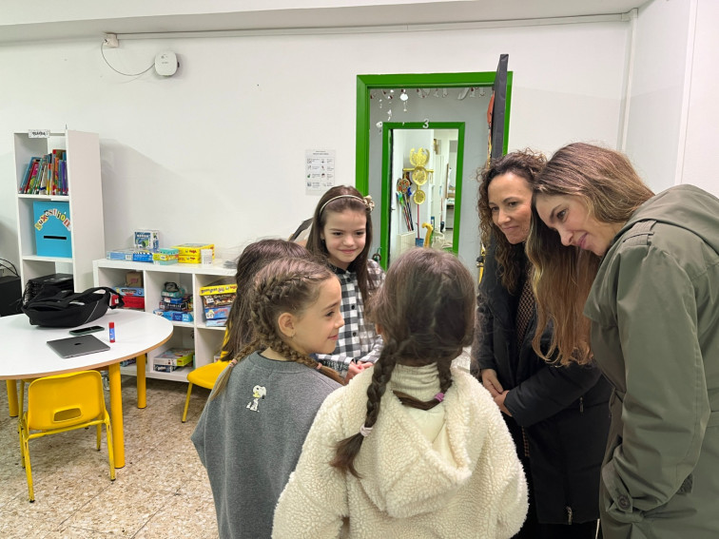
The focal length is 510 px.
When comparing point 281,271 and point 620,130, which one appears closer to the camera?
point 281,271

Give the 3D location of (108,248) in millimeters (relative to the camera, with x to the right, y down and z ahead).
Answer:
(-2072, -173, 4199)

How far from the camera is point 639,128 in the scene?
2967mm

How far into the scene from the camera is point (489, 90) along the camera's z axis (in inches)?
177

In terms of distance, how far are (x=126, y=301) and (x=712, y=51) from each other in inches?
153

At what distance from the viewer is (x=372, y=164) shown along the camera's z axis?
5035mm

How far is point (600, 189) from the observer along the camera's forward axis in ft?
3.55

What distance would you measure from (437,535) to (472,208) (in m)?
4.19

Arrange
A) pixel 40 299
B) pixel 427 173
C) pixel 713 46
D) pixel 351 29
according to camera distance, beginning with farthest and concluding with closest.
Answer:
pixel 427 173 → pixel 351 29 → pixel 40 299 → pixel 713 46

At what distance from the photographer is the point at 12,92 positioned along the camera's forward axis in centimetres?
419

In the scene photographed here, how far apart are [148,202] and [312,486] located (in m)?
3.60

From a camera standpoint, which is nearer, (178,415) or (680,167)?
(680,167)

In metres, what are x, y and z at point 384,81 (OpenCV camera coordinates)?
(0.17, -1.29, 3.47)

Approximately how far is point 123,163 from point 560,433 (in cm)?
380

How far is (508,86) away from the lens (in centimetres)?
332

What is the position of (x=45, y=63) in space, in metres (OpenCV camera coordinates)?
(-2.52, -1.66, 4.08)

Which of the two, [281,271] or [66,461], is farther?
[66,461]

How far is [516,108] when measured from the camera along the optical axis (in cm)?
332

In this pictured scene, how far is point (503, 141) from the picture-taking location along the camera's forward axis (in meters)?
3.33

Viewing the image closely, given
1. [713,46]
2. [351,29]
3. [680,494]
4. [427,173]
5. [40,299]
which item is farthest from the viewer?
[427,173]

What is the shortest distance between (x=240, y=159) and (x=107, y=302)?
4.70 feet

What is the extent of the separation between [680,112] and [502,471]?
2303 mm

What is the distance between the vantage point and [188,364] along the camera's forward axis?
12.6 feet
